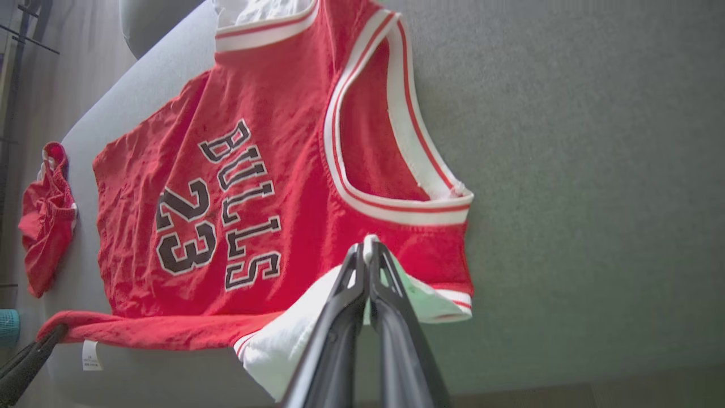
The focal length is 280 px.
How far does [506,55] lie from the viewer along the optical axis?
0.19m

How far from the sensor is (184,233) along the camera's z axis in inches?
11.30

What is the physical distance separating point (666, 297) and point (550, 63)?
0.15 meters

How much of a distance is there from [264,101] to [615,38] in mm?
260

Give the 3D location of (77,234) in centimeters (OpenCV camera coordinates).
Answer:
(-41.8, 4.6, 39.5)

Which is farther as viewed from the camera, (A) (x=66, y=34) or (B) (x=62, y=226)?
(A) (x=66, y=34)

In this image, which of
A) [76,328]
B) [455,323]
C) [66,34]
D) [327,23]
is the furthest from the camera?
[66,34]

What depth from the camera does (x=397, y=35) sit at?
0.690 feet

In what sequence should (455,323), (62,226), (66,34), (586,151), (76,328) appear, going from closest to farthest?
1. (586,151)
2. (455,323)
3. (76,328)
4. (62,226)
5. (66,34)

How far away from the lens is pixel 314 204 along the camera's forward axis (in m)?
0.23

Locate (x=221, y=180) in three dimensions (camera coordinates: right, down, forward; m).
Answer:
(-0.136, -0.022, 0.272)

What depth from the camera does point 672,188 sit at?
147mm

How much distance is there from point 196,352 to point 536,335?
0.31m

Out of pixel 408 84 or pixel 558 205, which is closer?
pixel 558 205

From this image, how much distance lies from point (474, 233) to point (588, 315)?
0.08 m

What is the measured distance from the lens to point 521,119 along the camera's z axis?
180 mm

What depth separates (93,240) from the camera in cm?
37.1

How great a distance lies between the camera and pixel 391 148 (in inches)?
8.14

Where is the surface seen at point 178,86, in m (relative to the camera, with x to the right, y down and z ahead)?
(-0.223, -0.142, 0.336)

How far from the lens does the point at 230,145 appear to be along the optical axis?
0.887 feet

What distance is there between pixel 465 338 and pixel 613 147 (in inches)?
5.84

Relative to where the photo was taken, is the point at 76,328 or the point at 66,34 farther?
the point at 66,34

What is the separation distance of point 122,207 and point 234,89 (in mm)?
221
